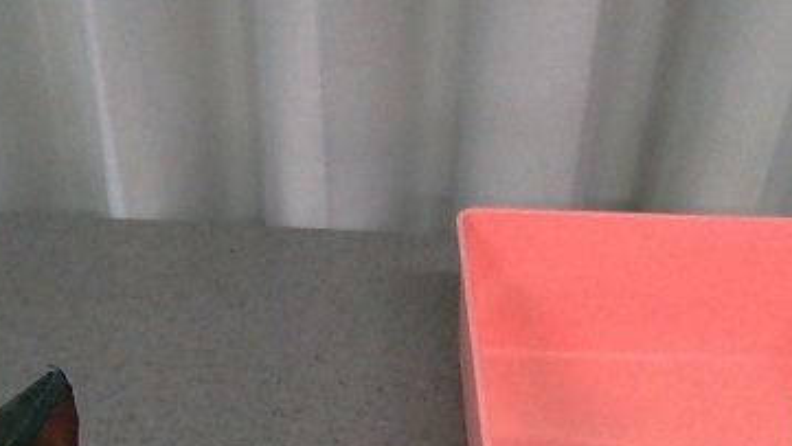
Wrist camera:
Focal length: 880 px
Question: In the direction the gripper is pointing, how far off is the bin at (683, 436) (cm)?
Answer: 28.6cm forward.

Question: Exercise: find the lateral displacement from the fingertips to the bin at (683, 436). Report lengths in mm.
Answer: Close to 178mm right.

